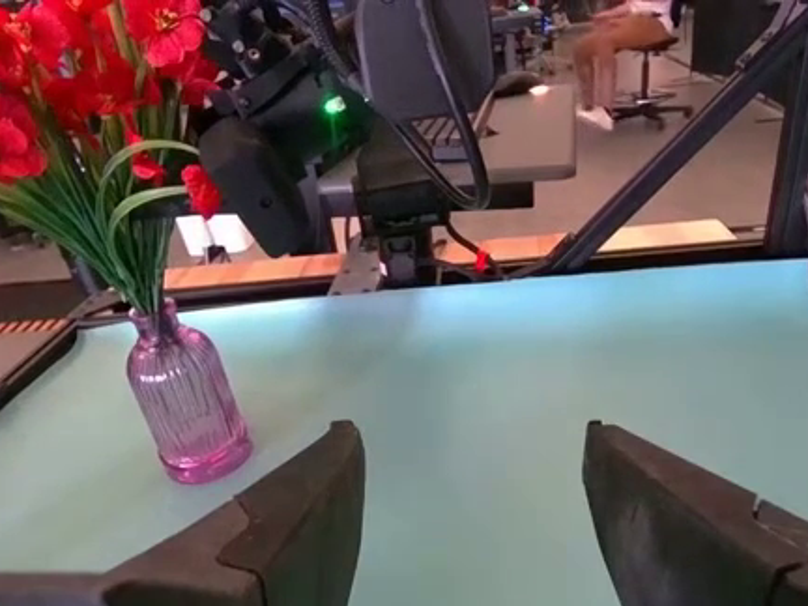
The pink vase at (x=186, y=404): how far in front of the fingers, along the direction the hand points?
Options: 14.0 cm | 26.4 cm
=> 26.4 cm
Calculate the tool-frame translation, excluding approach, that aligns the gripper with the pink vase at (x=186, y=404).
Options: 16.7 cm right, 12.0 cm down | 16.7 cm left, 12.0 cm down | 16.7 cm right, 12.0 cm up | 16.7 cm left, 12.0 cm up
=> 16.7 cm left, 12.0 cm down
